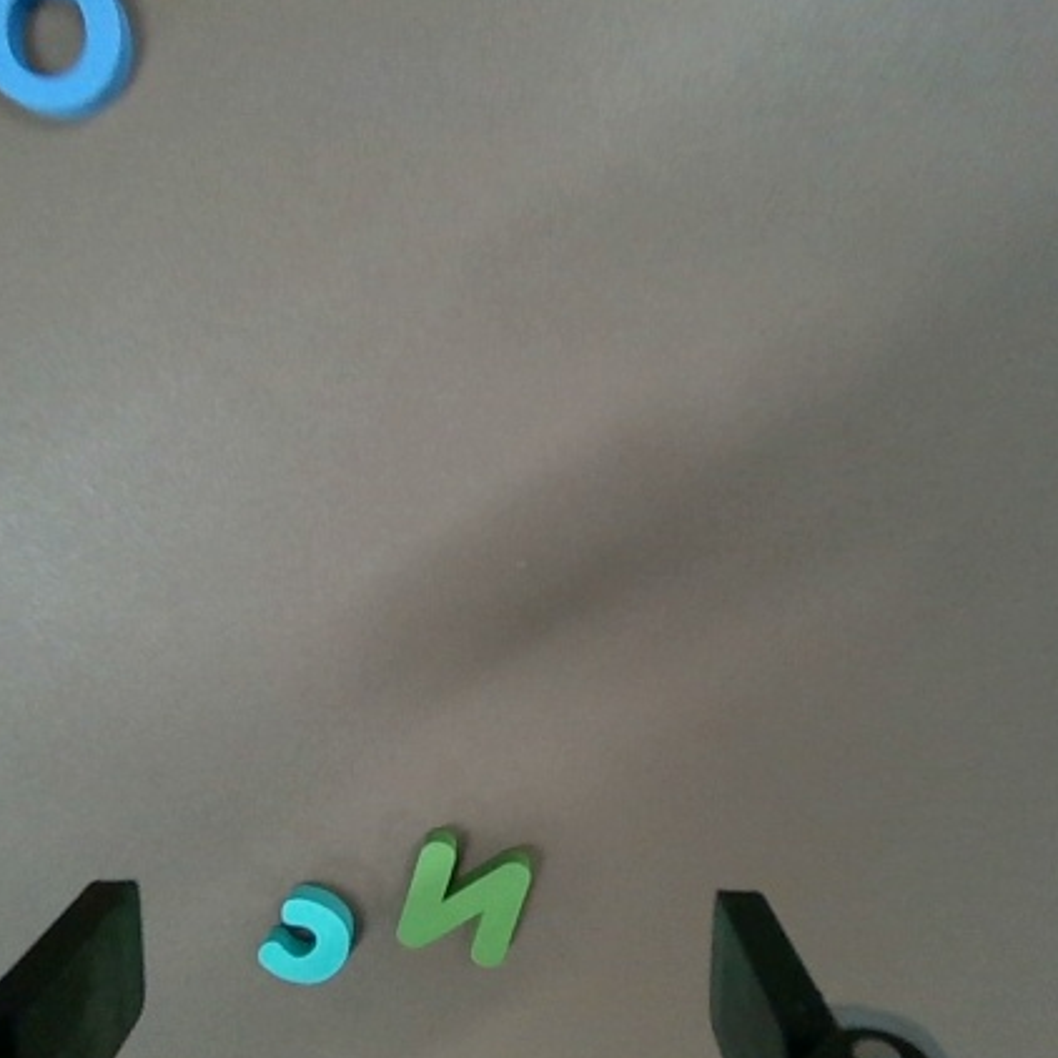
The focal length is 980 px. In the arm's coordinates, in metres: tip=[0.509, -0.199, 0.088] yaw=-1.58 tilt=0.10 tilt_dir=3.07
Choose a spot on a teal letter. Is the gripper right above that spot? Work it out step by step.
Teal letter: at (307, 931)
Going straight down, the gripper lands at: (451, 742)
Offset right in the image ≈ -0.042 m
Offset up in the image ≈ -0.054 m
Image right, in the arm's axes = (cos(yaw), sin(yaw)) = (cos(-1.58), sin(-1.58)) = (-0.009, -1.000)
Image up, in the arm's axes = (-sin(yaw), cos(yaw)) = (1.000, -0.009)
Move = offset right × image right + offset up × image up = -0.042 × (-0.009, -1.000) + (-0.054) × (1.000, -0.009) = (-0.054, 0.042) m
Goal = tip + move = (0.509, -0.199) + (-0.054, 0.042) = (0.455, -0.157) m
Length of the move = √((-0.054)² + 0.042²) = 0.068 m
Lined up (within 0.02 m)? 0.068 ≥ 0.02, so no
